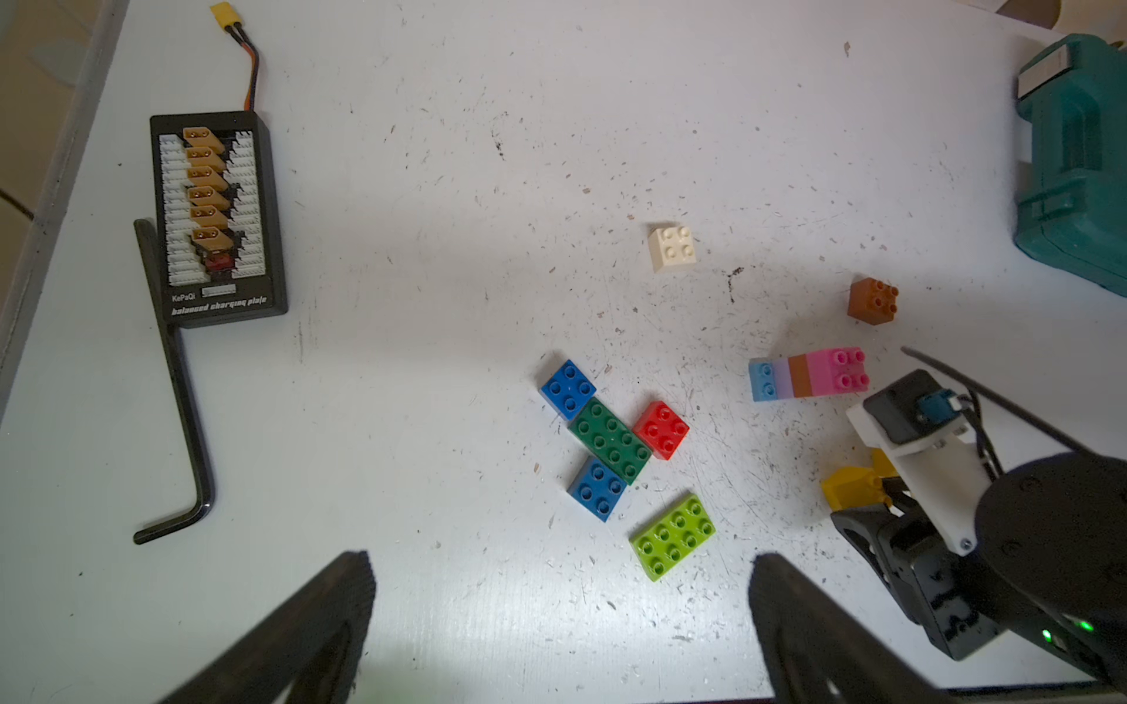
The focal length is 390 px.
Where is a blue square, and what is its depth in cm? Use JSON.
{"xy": [568, 388], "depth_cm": 29.7}
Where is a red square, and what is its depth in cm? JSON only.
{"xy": [661, 428], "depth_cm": 30.5}
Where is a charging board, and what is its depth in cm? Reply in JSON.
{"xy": [212, 215], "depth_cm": 26.9}
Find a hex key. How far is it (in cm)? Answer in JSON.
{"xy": [183, 396], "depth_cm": 26.3}
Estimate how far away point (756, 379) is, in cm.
33.9
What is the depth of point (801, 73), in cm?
41.8
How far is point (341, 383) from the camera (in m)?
0.287
